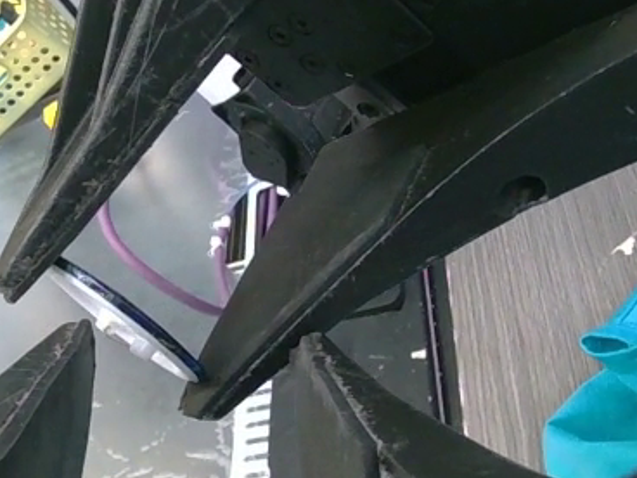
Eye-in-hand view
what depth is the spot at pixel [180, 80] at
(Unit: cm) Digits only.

12

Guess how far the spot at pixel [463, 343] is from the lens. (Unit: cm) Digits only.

45

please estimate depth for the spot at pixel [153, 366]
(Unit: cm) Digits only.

53

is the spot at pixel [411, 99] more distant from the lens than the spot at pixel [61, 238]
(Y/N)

Y

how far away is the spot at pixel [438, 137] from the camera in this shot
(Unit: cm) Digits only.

15

